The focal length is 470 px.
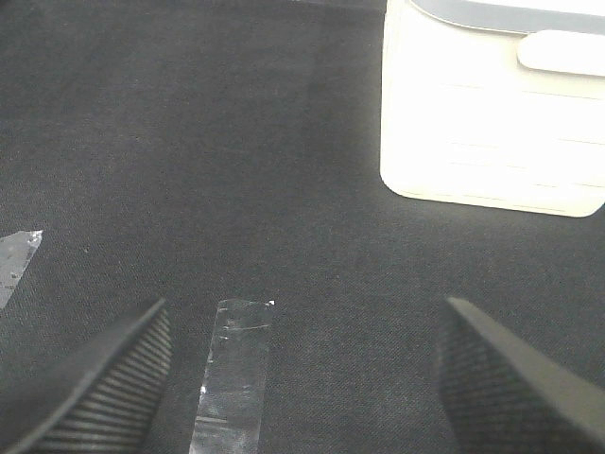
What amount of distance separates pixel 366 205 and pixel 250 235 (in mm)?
115

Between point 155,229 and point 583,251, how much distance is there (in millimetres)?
386

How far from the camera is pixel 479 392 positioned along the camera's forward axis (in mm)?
98

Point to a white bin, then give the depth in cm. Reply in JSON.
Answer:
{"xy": [492, 124], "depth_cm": 37.4}

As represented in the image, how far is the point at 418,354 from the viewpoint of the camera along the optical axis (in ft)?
1.199

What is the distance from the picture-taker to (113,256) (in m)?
0.407

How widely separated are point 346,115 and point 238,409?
32.9 cm

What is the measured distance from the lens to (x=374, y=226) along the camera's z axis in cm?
43.9

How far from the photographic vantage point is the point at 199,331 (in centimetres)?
36.9

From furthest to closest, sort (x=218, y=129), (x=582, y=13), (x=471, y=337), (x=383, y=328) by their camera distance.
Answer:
1. (x=218, y=129)
2. (x=383, y=328)
3. (x=582, y=13)
4. (x=471, y=337)

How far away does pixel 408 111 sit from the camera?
0.387 m

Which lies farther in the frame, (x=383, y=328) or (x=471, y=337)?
(x=383, y=328)

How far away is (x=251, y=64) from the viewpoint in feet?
1.909

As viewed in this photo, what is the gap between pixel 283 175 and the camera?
47.3 cm

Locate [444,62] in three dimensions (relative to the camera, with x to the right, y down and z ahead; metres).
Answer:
(0.101, -0.106, 0.340)

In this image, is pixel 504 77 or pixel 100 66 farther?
pixel 100 66

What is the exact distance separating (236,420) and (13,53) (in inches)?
20.25

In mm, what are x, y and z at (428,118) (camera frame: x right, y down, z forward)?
(102, -74, 383)
